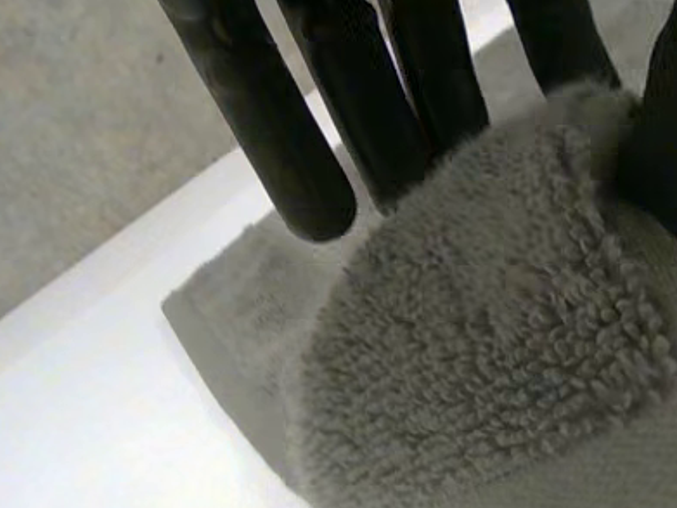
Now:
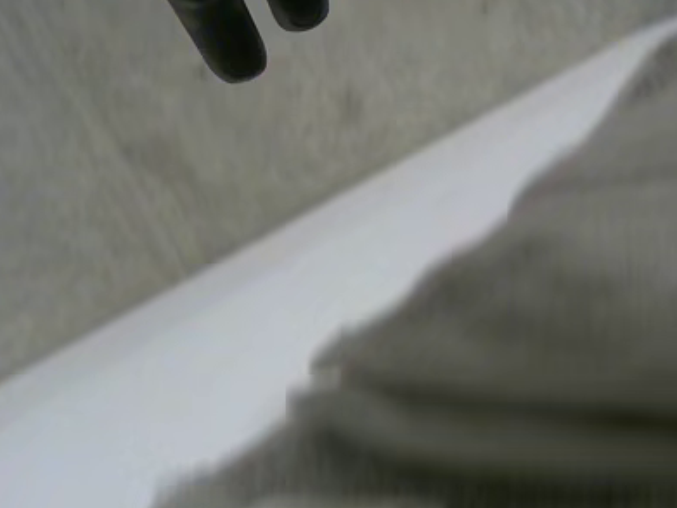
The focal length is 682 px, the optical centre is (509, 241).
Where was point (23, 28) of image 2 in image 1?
out of view
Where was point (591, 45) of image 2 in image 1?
out of view
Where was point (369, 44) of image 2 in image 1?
out of view
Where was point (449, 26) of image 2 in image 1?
out of view
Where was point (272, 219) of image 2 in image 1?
out of view
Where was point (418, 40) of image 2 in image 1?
out of view
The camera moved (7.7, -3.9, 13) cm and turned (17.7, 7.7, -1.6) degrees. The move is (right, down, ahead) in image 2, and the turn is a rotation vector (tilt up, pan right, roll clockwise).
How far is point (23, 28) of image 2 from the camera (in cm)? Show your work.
In image 1: out of view, so can't triangulate
Estimated depth ≈ 51.2 cm
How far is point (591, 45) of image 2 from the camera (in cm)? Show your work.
In image 1: out of view, so can't triangulate
Estimated depth ≈ 85.6 cm
